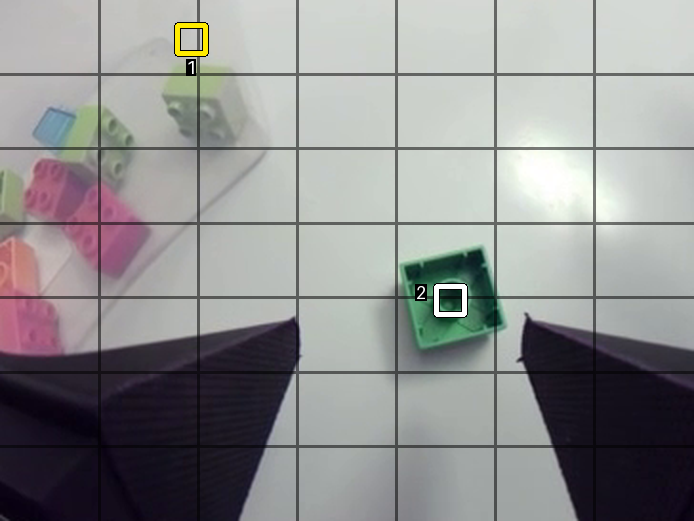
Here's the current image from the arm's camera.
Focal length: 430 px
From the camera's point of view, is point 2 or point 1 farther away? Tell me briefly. I think point 2.
